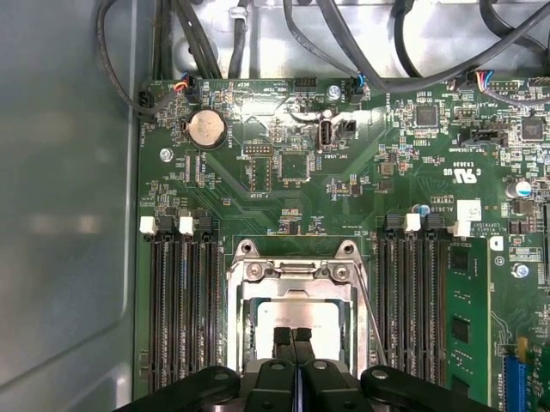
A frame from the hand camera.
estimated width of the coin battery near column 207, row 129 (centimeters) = 2.0
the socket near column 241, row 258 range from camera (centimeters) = 18.7
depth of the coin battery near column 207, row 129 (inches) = 7.4
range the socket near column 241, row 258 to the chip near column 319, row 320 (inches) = 2.1
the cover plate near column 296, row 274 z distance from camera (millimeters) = 181
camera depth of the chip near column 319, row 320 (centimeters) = 17.7
